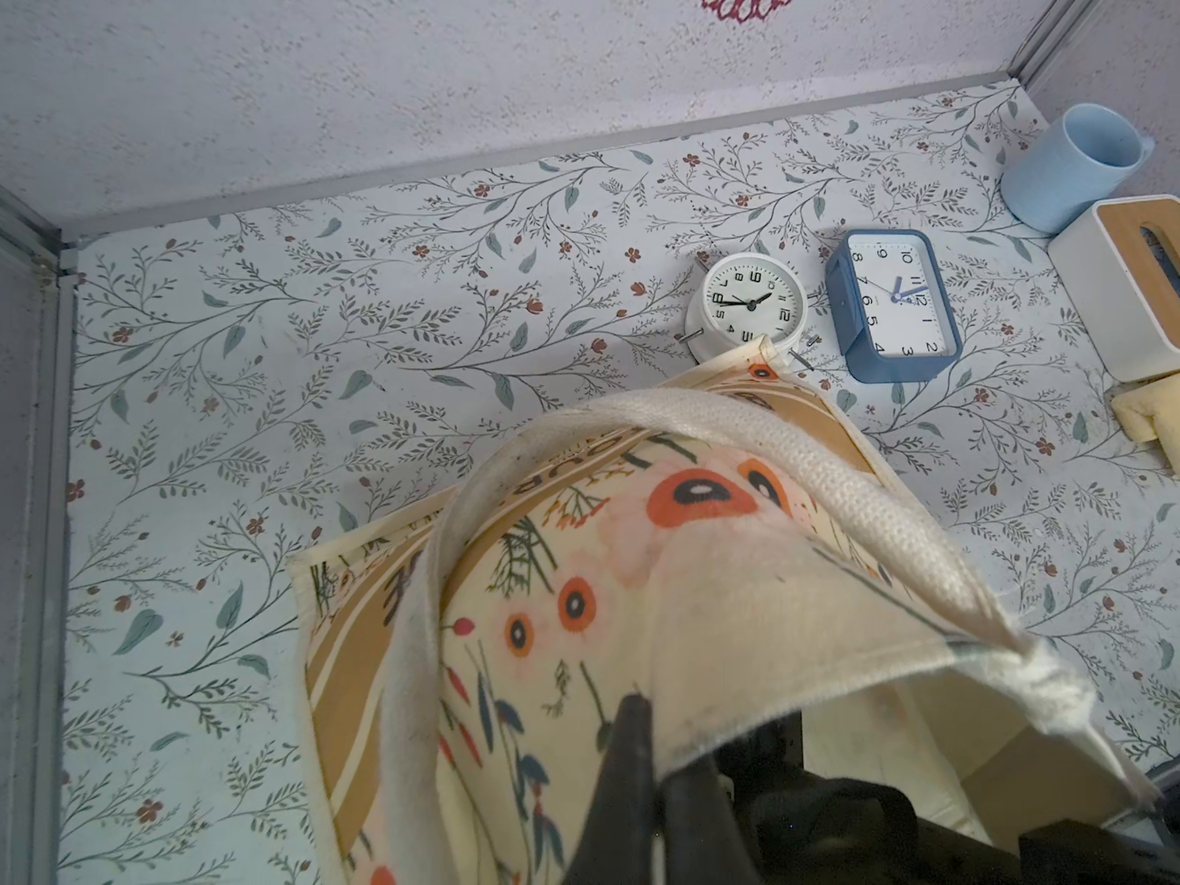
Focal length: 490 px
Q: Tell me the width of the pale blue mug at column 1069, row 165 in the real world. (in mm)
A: Roughly 92 mm
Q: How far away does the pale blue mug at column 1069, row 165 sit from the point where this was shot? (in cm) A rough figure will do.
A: Roughly 53 cm
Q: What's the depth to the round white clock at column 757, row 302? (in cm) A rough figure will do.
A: Roughly 45 cm
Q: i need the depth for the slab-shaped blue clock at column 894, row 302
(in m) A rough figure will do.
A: Roughly 0.48 m
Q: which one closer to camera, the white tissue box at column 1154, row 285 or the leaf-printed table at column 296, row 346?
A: The leaf-printed table
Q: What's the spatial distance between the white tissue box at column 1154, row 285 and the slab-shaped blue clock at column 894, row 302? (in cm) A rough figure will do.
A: Roughly 28 cm
